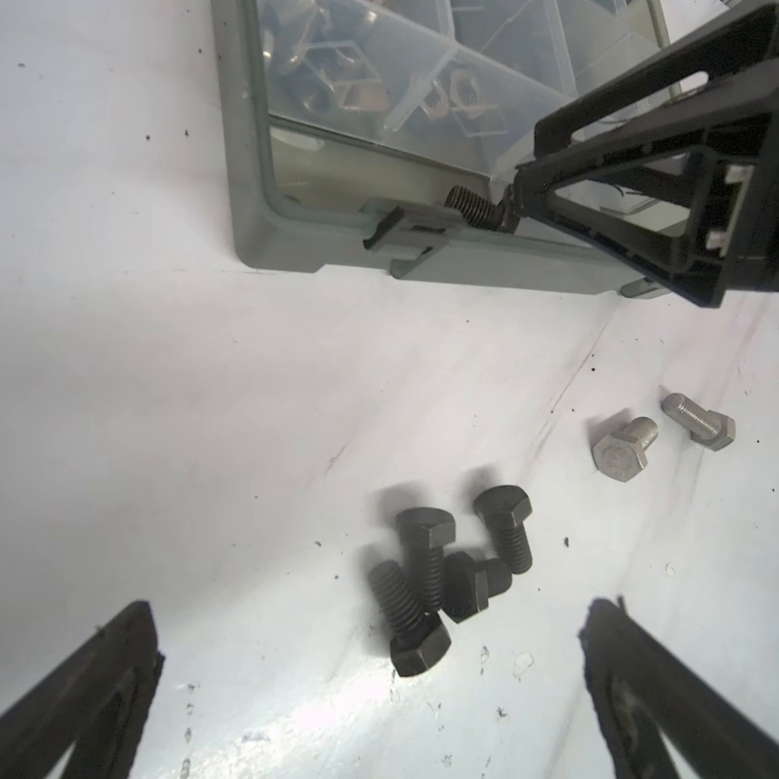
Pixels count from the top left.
which is farther from the gripper fingertips, the black screw at pixel (502,504) or the silver screw at pixel (709,426)?
The silver screw.
The spot occupied by the black screw at pixel (502,504) is where the grey organizer box at pixel (324,166) needs to end up; what move in the camera's left/right, up/down and forward/back directions gets it there?
Right 7.7cm, then down 13.7cm, then forward 0.0cm.
